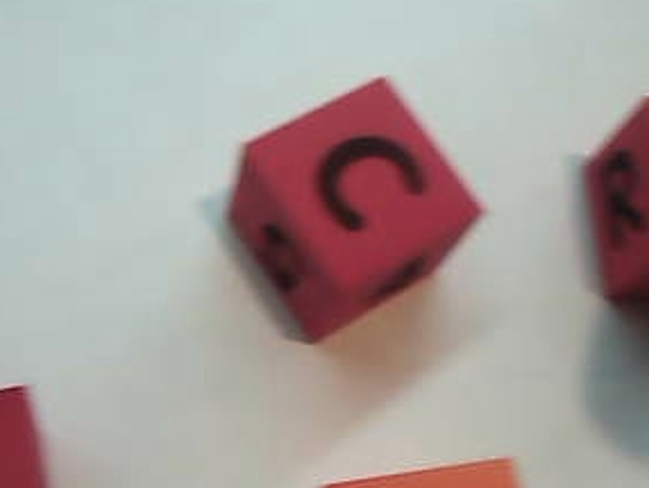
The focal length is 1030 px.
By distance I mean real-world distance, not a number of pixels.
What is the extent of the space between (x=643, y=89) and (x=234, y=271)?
171mm

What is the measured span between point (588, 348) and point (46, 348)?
170 mm

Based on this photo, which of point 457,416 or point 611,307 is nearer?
point 457,416

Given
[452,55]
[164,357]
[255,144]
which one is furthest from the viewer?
[452,55]

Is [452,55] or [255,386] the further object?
[452,55]

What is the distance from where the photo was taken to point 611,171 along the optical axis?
1.116ft

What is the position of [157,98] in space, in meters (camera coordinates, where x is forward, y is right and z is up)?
(0.342, -0.055, 0.048)

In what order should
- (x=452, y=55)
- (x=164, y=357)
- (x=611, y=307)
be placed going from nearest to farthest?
(x=164, y=357) < (x=611, y=307) < (x=452, y=55)

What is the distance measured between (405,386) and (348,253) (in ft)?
0.203

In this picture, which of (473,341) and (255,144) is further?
(473,341)

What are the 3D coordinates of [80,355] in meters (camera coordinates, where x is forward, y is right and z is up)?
(0.306, -0.071, -0.032)

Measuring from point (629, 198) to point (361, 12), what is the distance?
0.385 feet

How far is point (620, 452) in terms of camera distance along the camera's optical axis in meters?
0.324

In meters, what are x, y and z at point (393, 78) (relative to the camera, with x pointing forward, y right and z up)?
(0.361, 0.024, 0.059)

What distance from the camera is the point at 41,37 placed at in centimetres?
34.2

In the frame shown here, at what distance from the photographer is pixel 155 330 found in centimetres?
31.2

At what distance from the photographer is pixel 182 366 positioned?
30.9 cm

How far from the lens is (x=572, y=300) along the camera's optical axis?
34.1cm

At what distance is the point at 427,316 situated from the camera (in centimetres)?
33.0

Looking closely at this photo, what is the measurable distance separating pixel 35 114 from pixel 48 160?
0.055 feet

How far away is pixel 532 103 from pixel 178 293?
5.75 inches

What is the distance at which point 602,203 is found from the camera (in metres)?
0.346

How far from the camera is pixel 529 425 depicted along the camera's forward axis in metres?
0.322
